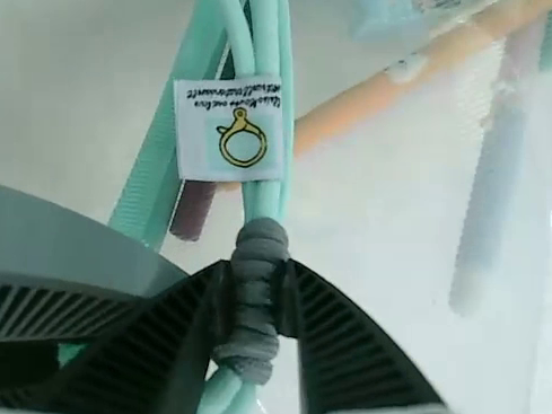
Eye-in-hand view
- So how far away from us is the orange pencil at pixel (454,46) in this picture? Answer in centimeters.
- Roughly 20.1cm from the viewpoint.
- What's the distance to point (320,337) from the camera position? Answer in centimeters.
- Roughly 10.2cm from the viewpoint.
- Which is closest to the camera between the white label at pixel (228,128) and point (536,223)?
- The white label at pixel (228,128) is closest.
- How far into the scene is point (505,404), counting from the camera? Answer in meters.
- Depth: 0.279m.
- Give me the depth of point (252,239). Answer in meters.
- Depth: 0.132m.
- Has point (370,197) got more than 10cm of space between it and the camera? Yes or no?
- yes
